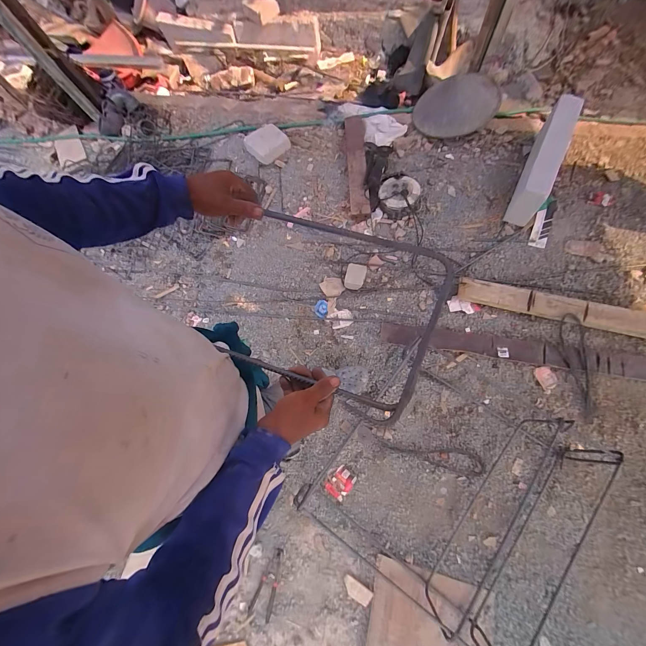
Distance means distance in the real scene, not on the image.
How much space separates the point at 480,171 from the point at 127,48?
237.2cm

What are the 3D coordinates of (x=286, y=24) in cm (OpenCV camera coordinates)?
(-22.4, -184.6, 184.7)

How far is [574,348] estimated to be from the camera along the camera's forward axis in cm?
119.5

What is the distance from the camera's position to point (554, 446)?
43.52 inches

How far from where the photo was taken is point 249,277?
149.7 centimetres

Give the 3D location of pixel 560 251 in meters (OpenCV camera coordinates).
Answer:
(1.125, -0.337, 1.379)

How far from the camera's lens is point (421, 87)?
75.49 inches

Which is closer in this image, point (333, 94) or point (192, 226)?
point (192, 226)

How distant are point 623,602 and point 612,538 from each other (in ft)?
0.592

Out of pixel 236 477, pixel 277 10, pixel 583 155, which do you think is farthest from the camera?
pixel 277 10

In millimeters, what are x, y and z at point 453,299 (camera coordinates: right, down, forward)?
(595, -107, 1330)

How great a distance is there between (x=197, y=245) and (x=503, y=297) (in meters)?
1.527

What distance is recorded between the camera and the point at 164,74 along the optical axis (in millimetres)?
2027

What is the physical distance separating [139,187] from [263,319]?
102.7 centimetres

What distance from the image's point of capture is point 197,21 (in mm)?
1915

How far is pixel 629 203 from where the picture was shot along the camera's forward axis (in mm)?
1425

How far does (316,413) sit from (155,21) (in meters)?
2.759

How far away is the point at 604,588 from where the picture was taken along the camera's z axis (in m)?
0.943

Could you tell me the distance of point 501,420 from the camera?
1160mm

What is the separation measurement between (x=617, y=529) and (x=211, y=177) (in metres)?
1.608

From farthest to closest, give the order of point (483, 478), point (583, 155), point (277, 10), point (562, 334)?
point (277, 10)
point (583, 155)
point (562, 334)
point (483, 478)

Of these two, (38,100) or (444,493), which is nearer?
(444,493)

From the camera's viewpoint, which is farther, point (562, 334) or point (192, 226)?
point (192, 226)
